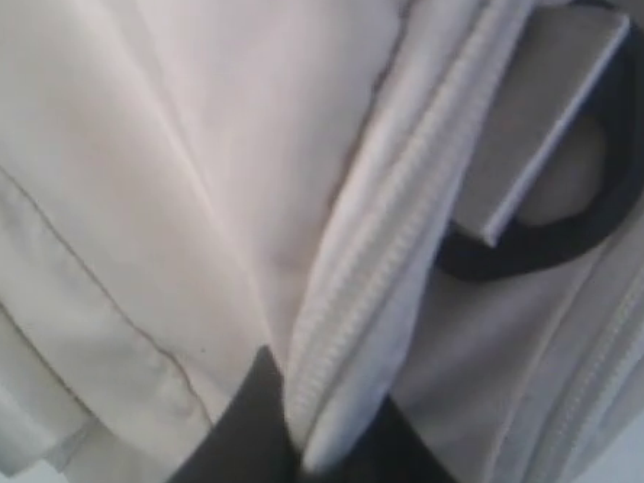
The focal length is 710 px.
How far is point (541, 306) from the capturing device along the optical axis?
0.225 meters

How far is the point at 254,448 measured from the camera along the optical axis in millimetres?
86

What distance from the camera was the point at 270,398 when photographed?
0.098 metres

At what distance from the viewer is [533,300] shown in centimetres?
22.4

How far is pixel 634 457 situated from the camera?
0.283 metres

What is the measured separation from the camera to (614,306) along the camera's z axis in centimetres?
22.6
